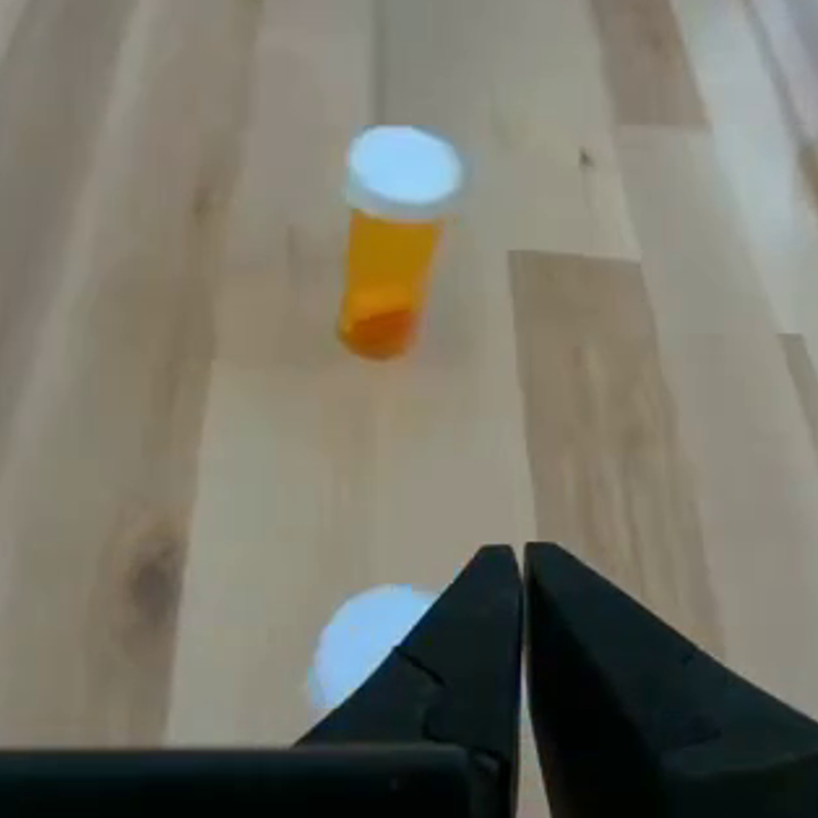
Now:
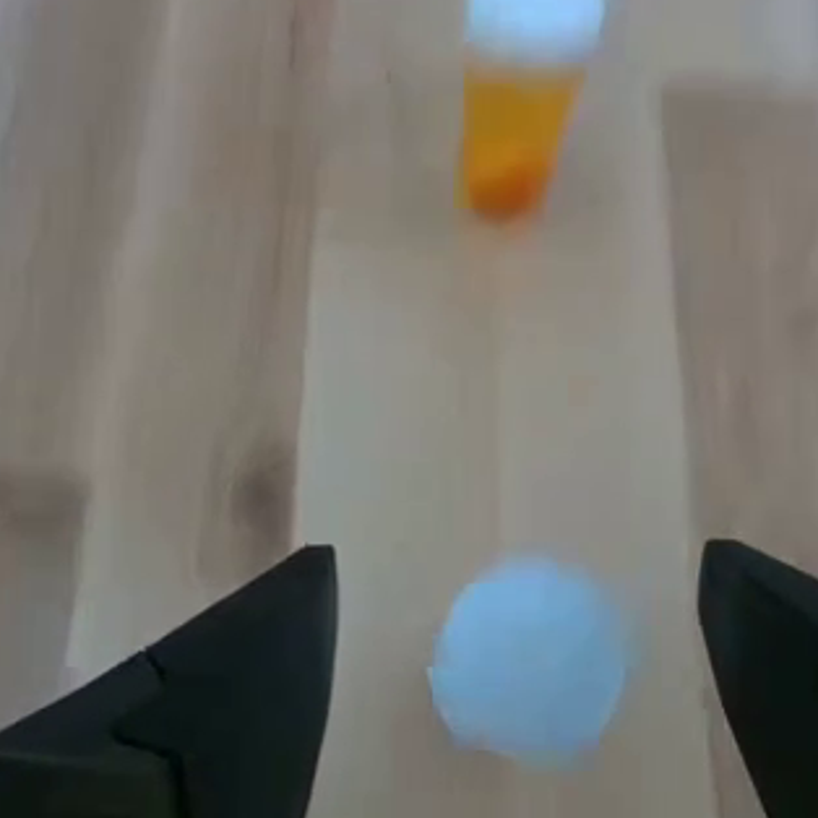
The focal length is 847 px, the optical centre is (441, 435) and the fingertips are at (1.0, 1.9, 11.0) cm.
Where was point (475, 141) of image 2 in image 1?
[354, 293]
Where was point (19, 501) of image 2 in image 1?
out of view
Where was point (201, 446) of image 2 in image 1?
[96, 537]
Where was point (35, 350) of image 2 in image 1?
out of view
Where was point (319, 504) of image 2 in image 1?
[209, 586]
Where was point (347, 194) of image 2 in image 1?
[242, 333]
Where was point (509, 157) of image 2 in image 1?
[383, 302]
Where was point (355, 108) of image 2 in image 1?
[251, 267]
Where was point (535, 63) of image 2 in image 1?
[407, 220]
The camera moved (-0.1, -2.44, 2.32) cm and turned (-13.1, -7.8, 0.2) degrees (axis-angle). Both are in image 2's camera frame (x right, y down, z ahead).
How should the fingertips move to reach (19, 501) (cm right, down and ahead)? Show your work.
In image 1: out of view, so can't triangulate
Depth ~ 17.9 cm
Right of the camera = (x - centre x) * depth / focal length = (19 - 441) * 17.9 / 847 = -8.9 cm
Down from the camera = (y - centre y) * depth / focal length = (501 - 435) * 17.9 / 847 = 1.4 cm
Offset = (right, down, depth) - fingertips = (-8.9, 1.4, 17.9) - (1.0, 1.9, 11.0) = (-9.9, -0.5, 6.9) cm
If I closed now, would that point be between the fingertips? no
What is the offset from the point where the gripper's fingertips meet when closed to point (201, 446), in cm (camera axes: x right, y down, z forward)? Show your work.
In image 1: (96, 537)
Lens distortion: small
With the camera's turn undone = (96, 537) rotated by (13.1, 7.8, -0.2) degrees = (225, 343)
Parallax in y = 343 - 446 = -103 px
Pixels from centre = 343 - 435 = -92 px
Depth = (focal length * move down - pixels from centre * move ahead) / parallax = (847 * (-2.44) - (-92) * 2.32) / (-103) = (-2066.68 - (-213.44)) / (-103) = -1853.24 / (-103) = 18.0 cm
Right of the camera = (x - centre x) * depth / focal length = (201 - 441) * 18.0 / 847 = -5.1 cm
Down from the camera = (y - centre y) * depth / focal length = (446 - 435) * 18.0 / 847 = 0.2 cm
Offset = (right, down, depth) - fingertips = (-5.1, 0.2, 18.0) - (1.0, 1.9, 11.0) = (-6.1, -1.7, 7.0) cm
If I closed now, would that point be between the fingertips? no
